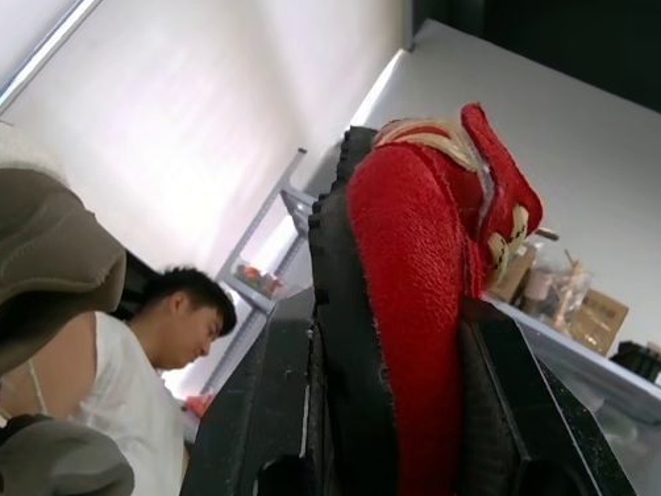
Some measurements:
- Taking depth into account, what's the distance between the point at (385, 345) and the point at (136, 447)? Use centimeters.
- 103.9 centimeters
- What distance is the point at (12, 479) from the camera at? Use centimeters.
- 20.8 centimeters
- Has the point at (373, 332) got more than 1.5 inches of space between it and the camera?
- yes
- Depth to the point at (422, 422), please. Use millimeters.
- 74 millimeters
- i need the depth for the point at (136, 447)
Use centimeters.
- 97.1 centimeters
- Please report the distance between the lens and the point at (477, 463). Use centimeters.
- 7.0 centimeters
